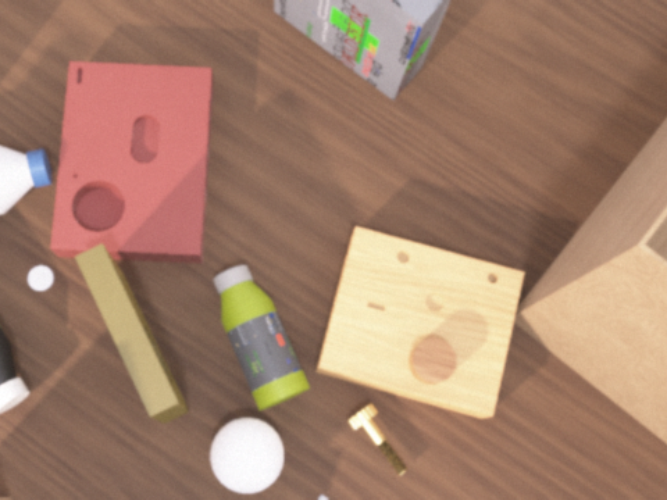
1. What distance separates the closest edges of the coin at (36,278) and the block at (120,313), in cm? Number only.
3.9
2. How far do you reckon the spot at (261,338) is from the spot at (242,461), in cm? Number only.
9.6
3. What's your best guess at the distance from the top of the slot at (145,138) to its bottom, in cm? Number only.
0.8
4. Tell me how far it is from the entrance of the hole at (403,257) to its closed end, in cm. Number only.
0.6
